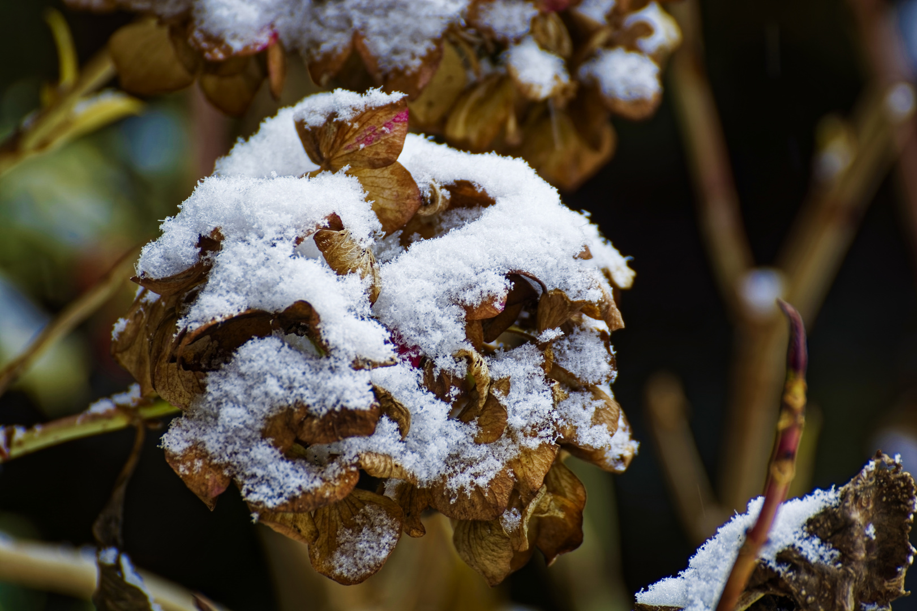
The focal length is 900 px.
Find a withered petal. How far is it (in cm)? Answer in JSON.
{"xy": [355, 536], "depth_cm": 22.0}
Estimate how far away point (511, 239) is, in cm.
22.8
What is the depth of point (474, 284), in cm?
22.1
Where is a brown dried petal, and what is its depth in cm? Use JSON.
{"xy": [358, 138], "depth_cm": 22.9}
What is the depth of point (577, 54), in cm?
30.2
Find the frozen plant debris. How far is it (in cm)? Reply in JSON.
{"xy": [381, 340], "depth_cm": 20.9}
